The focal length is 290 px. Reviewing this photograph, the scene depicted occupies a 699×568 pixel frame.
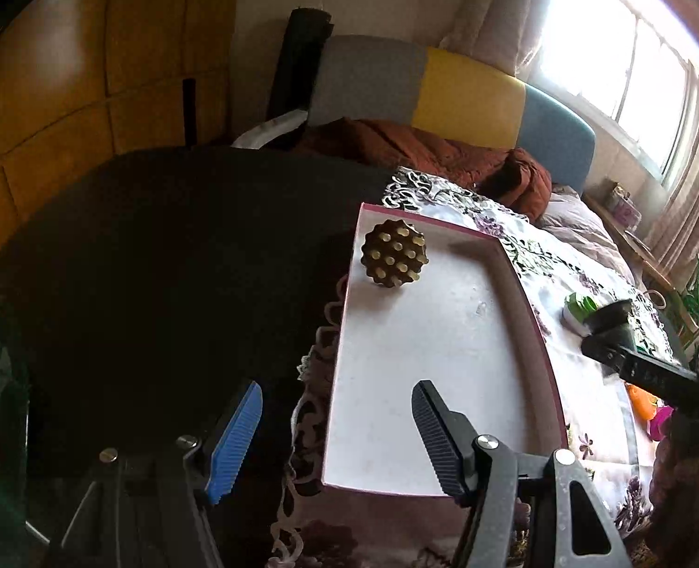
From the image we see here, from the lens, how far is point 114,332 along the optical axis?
0.190 m

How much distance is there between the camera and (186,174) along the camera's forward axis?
41.6 centimetres

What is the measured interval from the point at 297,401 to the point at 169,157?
1.864ft

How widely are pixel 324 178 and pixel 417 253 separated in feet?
0.843

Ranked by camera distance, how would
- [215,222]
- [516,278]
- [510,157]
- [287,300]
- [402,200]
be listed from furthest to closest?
[510,157]
[402,200]
[215,222]
[516,278]
[287,300]

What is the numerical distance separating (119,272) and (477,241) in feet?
1.416

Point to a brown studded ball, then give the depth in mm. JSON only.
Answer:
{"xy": [394, 254], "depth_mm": 255}

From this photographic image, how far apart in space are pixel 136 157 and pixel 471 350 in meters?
0.741

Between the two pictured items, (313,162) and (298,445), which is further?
(313,162)

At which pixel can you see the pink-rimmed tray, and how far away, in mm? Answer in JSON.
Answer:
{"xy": [523, 305], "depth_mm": 266}

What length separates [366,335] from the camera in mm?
235

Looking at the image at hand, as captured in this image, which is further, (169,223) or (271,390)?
(169,223)

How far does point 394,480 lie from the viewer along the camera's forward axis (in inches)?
6.02

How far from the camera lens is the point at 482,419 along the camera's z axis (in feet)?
0.632

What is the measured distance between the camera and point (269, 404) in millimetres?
181

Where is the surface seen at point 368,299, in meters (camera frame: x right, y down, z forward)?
(0.018, 0.014, 0.264)

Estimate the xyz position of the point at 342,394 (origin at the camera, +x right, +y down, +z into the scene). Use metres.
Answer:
(-0.005, 0.078, 0.193)

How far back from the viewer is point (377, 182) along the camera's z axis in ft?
1.530

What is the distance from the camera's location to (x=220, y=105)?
3.498 ft
